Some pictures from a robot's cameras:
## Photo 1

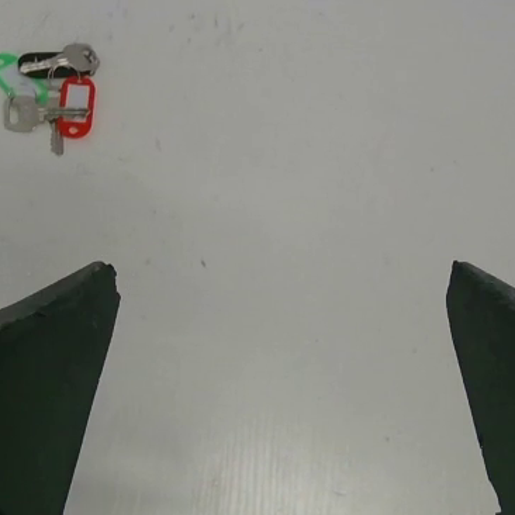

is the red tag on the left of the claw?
yes
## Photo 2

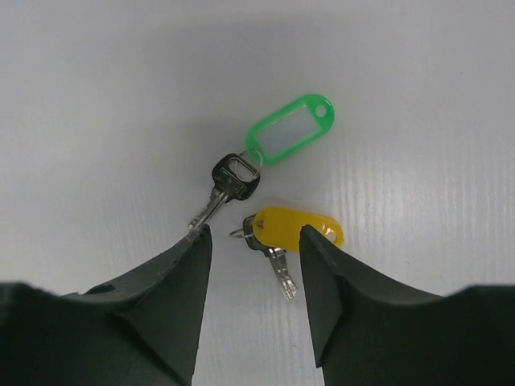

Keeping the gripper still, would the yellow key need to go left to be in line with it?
yes
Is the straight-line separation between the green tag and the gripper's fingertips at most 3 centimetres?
no
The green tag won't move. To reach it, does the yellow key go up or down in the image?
up
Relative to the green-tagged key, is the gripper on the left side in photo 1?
no
